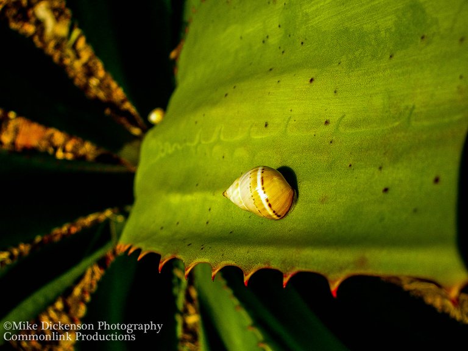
Operator: Figure out whether the snail shell at pixel <262, 192> or the agave leaf at pixel <225, 312> is nearer the camera.
Robot: Looks like the snail shell.
Operator: What's the z-distance of pixel <250, 220> from the camera in inches?
Robot: About 10.3 inches from the camera.
Operator: Please tell me the depth of pixel <451, 2> as seen from the camera. Report lengths in inches.
Robot: Depth: 8.0 inches.
Operator: If you measured straight from pixel <210, 174> to the agave leaf at pixel <225, 312> with a ruler, what would you get in inches?
Robot: That's roughly 5.6 inches.
